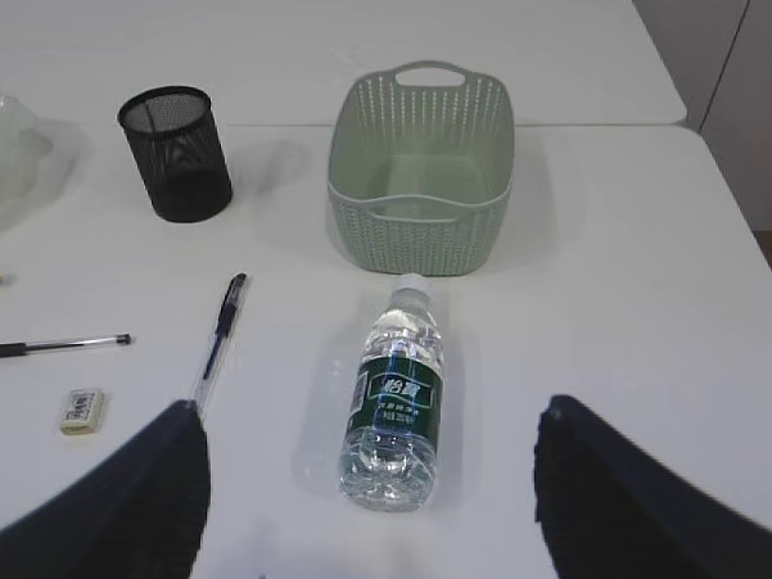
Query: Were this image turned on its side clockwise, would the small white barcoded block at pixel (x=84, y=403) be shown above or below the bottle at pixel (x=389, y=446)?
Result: above
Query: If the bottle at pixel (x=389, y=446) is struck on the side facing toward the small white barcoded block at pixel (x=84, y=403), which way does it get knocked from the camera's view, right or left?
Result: right
